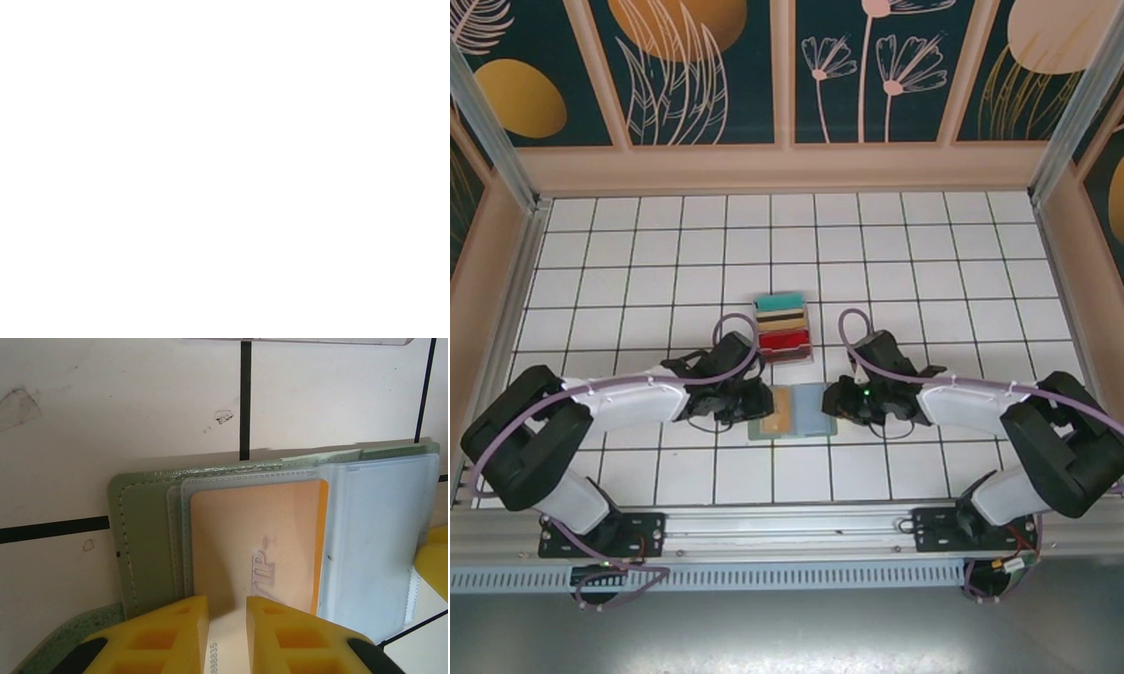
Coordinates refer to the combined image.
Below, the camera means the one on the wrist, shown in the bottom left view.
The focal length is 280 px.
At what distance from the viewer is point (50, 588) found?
7.7 centimetres

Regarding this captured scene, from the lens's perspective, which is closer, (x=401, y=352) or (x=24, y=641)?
(x=24, y=641)

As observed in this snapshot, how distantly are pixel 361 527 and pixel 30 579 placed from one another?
4.85 inches

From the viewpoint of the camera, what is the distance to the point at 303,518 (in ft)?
0.347

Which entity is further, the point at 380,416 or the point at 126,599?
the point at 380,416

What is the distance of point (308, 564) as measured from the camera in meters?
0.113

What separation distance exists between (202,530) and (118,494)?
0.028 m

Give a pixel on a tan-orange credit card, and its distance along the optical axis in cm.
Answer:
[259, 541], 9.9 cm

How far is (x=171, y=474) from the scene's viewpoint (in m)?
0.084

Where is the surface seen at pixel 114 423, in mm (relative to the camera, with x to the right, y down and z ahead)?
(-30, -23, 75)

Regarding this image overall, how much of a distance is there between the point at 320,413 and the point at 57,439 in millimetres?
89

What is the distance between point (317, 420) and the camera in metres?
0.106

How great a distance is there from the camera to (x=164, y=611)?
0.079 m

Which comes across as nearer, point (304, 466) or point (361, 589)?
point (304, 466)

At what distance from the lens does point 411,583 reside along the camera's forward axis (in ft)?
0.501

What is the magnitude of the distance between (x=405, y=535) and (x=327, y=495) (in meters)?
0.060

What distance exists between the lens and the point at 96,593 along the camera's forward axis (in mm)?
83

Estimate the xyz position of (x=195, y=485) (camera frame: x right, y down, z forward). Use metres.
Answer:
(-0.009, -0.007, 0.085)
